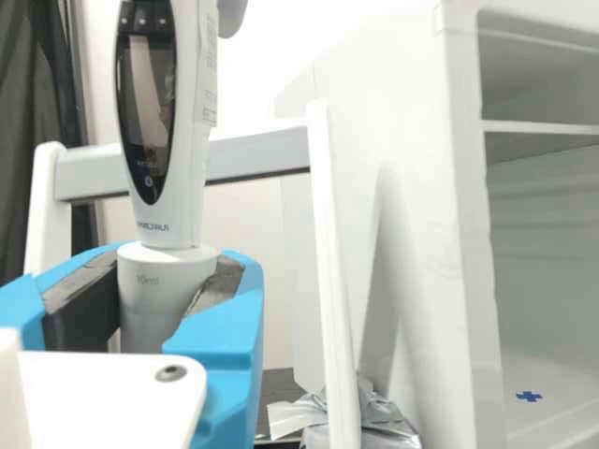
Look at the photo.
Is the spot at (518, 334) further back in the scene than the spot at (476, 100)? Yes or no? Answer: yes
If I'm looking through this camera, how far away is the spot at (372, 423)? Measure in inches. Answer: 13.6 inches
Is it more than 21 inches from the camera to the spot at (377, 300)? Yes or no? Answer: no
Camera-to-spot at (550, 22) range? Measure in inches. Answer: 14.4 inches
distance from camera to the spot at (383, 303)? Measure in inches. Answer: 16.0 inches
Estimate the camera's range to the spot at (551, 20). Measure in inches. Answer: 14.3 inches
How far does the spot at (518, 334) sit from the spot at (377, 300)? Measure in inches. Answer: 12.6 inches
How far apart, point to point, are the spot at (550, 22) and the spot at (372, 423)? Measure in inches. Answer: 15.1 inches
